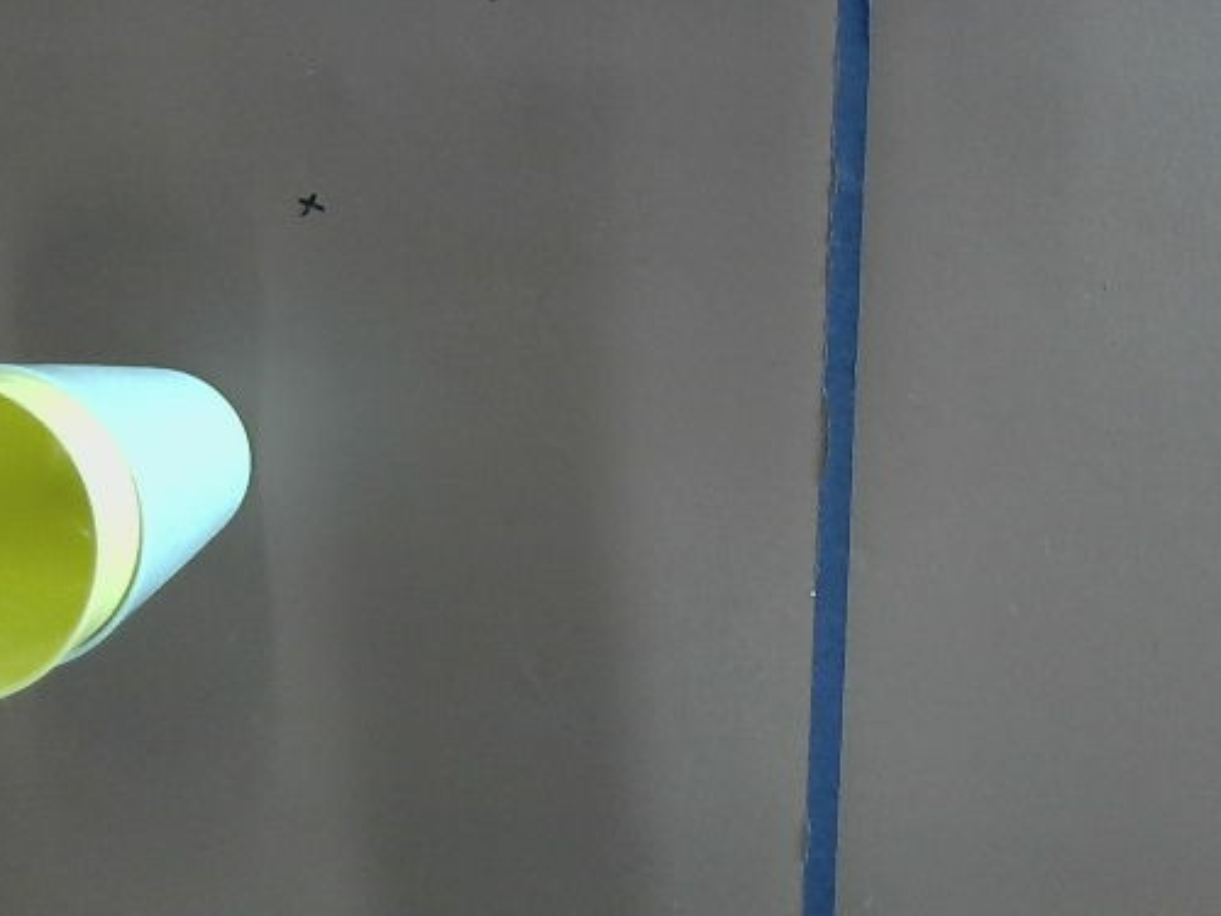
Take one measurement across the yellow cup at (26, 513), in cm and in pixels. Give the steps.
Actual size ~ 7.2 cm
Endpoints: (26, 374), (26, 685)
Size in pixels = 685 - 374 = 311 px
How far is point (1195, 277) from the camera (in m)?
0.338
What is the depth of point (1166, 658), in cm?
34.7
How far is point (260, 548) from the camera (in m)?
0.356
